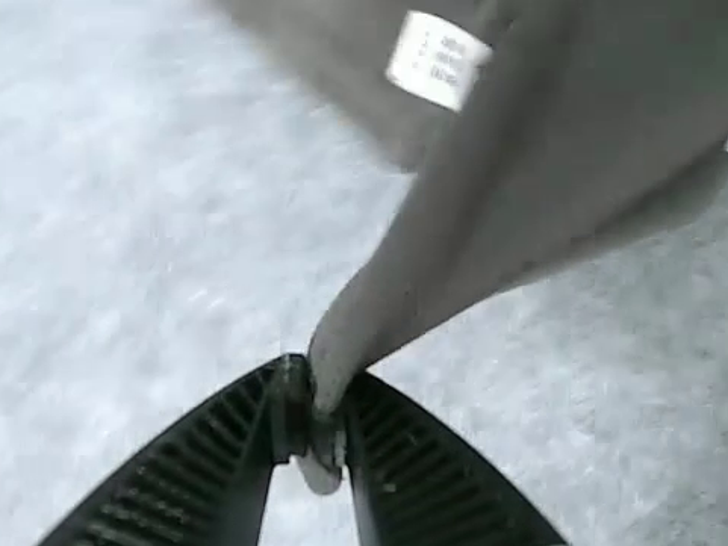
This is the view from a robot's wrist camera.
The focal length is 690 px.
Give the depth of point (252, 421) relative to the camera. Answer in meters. 0.113 m
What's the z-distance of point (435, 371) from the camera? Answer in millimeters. 233 mm
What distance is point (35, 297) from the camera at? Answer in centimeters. 25.2 cm
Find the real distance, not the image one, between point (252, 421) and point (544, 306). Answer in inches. 5.3 in
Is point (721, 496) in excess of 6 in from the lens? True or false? true
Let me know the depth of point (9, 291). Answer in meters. 0.253 m
